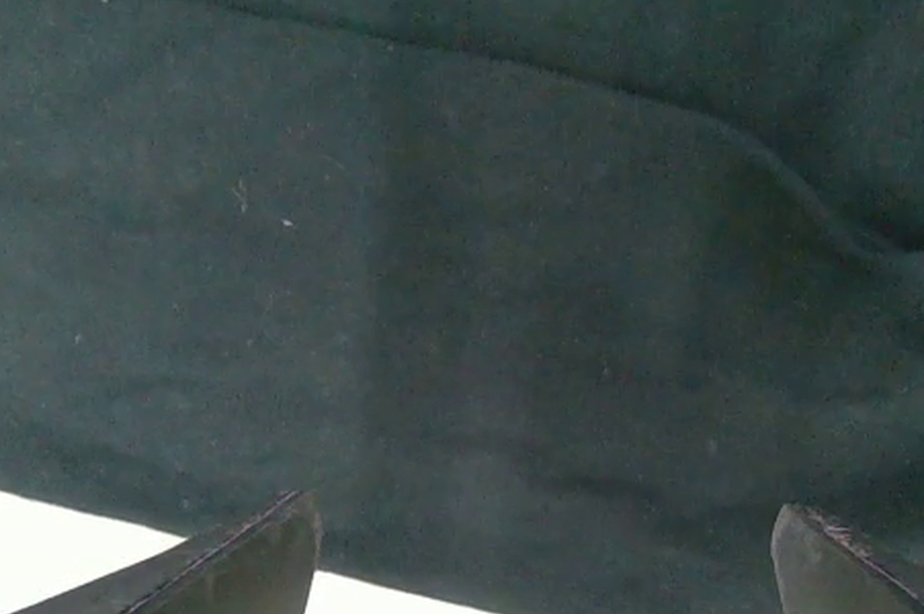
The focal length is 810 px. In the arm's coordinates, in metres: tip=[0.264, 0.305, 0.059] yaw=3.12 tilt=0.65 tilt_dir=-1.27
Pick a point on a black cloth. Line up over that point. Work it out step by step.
Black cloth: pixel (568, 252)
Spot straight below the gripper: (580, 465)
Offset right in the image: about -0.003 m
Offset up in the image: about 0.048 m
Image right, in the arm's axes = (cos(yaw), sin(yaw)) = (cos(3.12), sin(3.12)) = (-1.000, 0.022)
Image up, in the arm's axes = (-sin(yaw), cos(yaw)) = (-0.022, -1.000)
Move = offset right * image right + offset up * image up = -0.003 * (-1.000, 0.022) + 0.048 * (-0.022, -1.000) = (0.002, -0.048) m
Target = tip + move = (0.264, 0.305) + (0.002, -0.048) = (0.266, 0.257) m
Distance to move = sqrt(0.002^2 + (-0.048)^2) = 0.048 m
Lined up before the move (within 0.02 m)? 0.048 >= 0.02, so no
